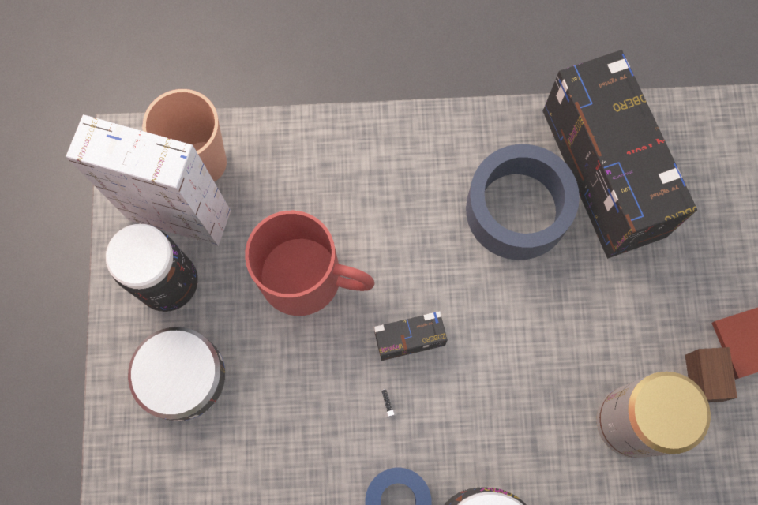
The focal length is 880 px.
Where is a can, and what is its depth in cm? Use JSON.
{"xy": [176, 374], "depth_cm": 80.8}
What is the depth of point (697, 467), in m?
0.81
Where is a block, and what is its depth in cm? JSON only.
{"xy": [712, 373], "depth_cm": 79.8}
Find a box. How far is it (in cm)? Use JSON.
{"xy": [150, 179], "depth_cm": 70.4}
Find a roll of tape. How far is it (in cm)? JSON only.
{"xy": [534, 168], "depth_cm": 86.6}
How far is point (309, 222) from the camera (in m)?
0.80
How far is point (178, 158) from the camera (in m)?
0.71
